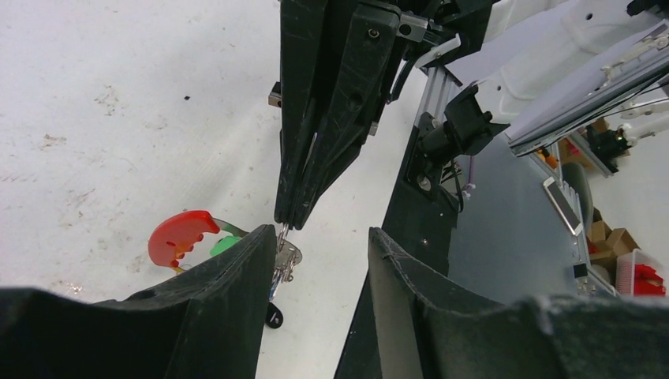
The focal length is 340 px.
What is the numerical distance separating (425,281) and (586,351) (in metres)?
0.056

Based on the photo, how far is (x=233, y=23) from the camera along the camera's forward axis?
19.35 inches

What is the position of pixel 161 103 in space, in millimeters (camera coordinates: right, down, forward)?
(-190, -100, 377)

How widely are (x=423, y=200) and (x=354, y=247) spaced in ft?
0.582

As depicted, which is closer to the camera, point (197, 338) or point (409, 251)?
point (197, 338)

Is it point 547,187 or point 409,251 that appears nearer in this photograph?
point 409,251

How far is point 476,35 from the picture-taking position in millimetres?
283

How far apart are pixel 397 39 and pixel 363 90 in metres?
0.034

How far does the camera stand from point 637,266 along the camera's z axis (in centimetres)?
185.1

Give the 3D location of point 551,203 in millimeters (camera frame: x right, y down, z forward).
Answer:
(545, 24, 845)

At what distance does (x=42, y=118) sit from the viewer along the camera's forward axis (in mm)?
306

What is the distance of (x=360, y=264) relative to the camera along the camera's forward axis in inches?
17.22

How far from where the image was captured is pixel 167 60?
15.92 inches

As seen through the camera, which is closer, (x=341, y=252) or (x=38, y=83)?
(x=38, y=83)

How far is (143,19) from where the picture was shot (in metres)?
0.409

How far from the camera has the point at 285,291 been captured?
36.7cm

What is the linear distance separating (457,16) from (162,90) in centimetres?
31.4
